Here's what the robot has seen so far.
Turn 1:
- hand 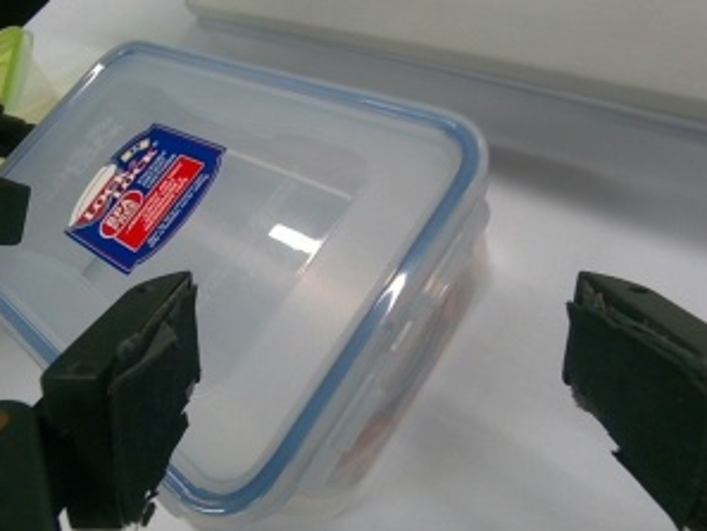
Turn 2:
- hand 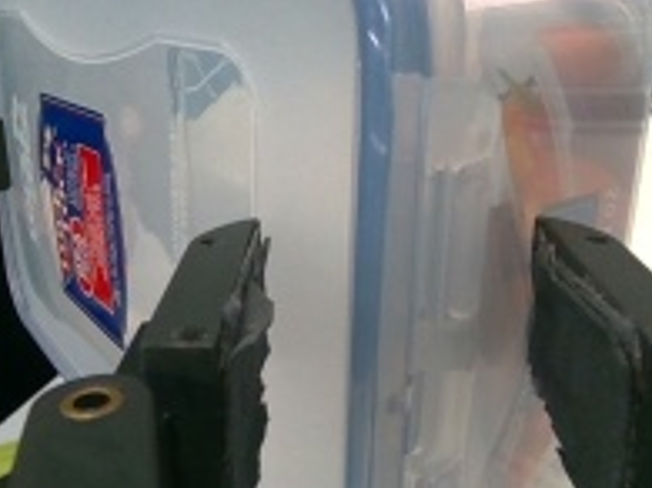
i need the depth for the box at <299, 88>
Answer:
It's 9.7 cm away.
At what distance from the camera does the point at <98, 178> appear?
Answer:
The camera is 19.8 cm from the point at <98, 178>.
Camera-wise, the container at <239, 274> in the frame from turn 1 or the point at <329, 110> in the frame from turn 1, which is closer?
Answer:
The container at <239, 274> in the frame from turn 1 is closest.
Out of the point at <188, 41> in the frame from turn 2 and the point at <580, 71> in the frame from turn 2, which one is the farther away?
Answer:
The point at <188, 41> in the frame from turn 2 is more distant.
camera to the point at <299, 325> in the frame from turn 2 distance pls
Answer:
About 10.9 cm from the camera.
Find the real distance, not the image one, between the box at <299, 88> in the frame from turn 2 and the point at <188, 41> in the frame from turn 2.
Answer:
Roughly 5.1 cm in a straight line.
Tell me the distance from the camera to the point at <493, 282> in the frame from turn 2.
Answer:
10.5 cm.
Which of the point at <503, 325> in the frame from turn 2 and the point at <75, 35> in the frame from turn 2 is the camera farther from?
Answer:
The point at <75, 35> in the frame from turn 2, I'd say.
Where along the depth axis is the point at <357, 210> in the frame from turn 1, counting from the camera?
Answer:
About 13.9 cm from the camera.
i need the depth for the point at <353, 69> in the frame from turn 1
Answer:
Its depth is about 27.3 cm.
